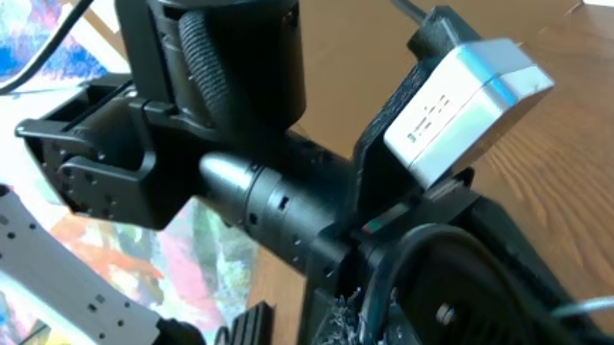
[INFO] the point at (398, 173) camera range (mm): 156
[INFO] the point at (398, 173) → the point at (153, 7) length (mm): 108
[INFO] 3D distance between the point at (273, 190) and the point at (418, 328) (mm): 82
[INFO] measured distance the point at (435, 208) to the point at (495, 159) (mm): 511
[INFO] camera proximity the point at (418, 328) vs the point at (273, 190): point at (418, 328)
